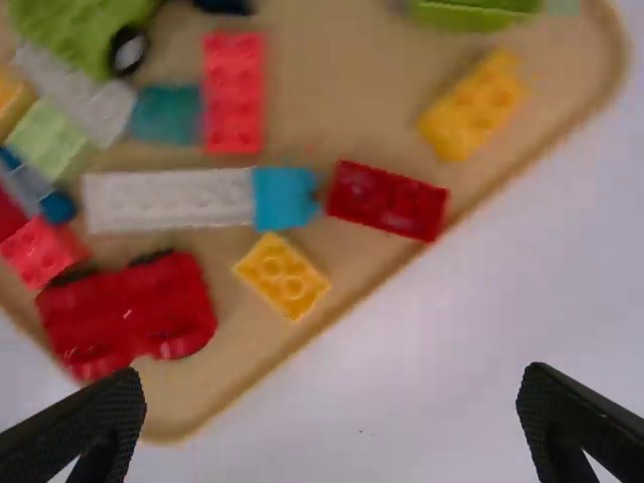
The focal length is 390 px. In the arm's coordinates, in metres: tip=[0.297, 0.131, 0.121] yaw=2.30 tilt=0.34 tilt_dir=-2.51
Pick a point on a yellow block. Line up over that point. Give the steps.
Yellow block: pixel (274, 269)
Spot straight below the gripper: (324, 276)
Gap right in the image ≈ -0.029 m
Gap up in the image ≈ 0.004 m
Image right, in the arm's axes = (cos(yaw), sin(yaw)) = (cos(2.30), sin(2.30)) = (-0.666, 0.746)
Image up, in the arm's axes = (-sin(yaw), cos(yaw)) = (-0.746, -0.666)
Move = gap right × image right + gap up × image up = -0.029 × (-0.666, 0.746) + 0.004 × (-0.746, -0.666) = (0.016, -0.024) m
New position = tip + move = (0.297, 0.131) + (0.016, -0.024) = (0.313, 0.107) m
Distance to move = √(0.016² + (-0.024)²) = 0.029 m
Lined up before the move (within 0.02 m)? 0.029 ≥ 0.02, so no
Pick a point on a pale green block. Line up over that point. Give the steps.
Pale green block: pixel (45, 140)
Spot straight below the gripper: (324, 276)
Gap right in the image ≈ -0.152 m
Gap up in the image ≈ 0.078 m
Image right, in the arm's axes = (cos(yaw), sin(yaw)) = (cos(2.30), sin(2.30)) = (-0.666, 0.746)
Image up, in the arm's axes = (-sin(yaw), cos(yaw)) = (-0.746, -0.666)
Move = gap right × image right + gap up × image up = -0.152 × (-0.666, 0.746) + 0.078 × (-0.746, -0.666) = (0.043, -0.165) m
New position = tip + move = (0.297, 0.131) + (0.043, -0.165) = (0.340, -0.034) m
Distance to move = √(0.043² + (-0.165)²) = 0.171 m
Lined up before the move (within 0.02 m)? 0.171 ≥ 0.02, so no
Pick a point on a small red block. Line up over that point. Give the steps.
Small red block: pixel (41, 249)
Spot straight below the gripper: (324, 276)
Gap right in the image ≈ -0.159 m
Gap up in the image ≈ 0.017 m
Image right, in the arm's axes = (cos(yaw), sin(yaw)) = (cos(2.30), sin(2.30)) = (-0.666, 0.746)
Image up, in the arm's axes = (-sin(yaw), cos(yaw)) = (-0.746, -0.666)
Move = gap right × image right + gap up × image up = -0.159 × (-0.666, 0.746) + 0.017 × (-0.746, -0.666) = (0.093, -0.130) m
New position = tip + move = (0.297, 0.131) + (0.093, -0.130) = (0.390, 0.001) m
Distance to move = √(0.093² + (-0.130)²) = 0.160 m
Lined up before the move (within 0.02 m)? 0.160 ≥ 0.02, so no
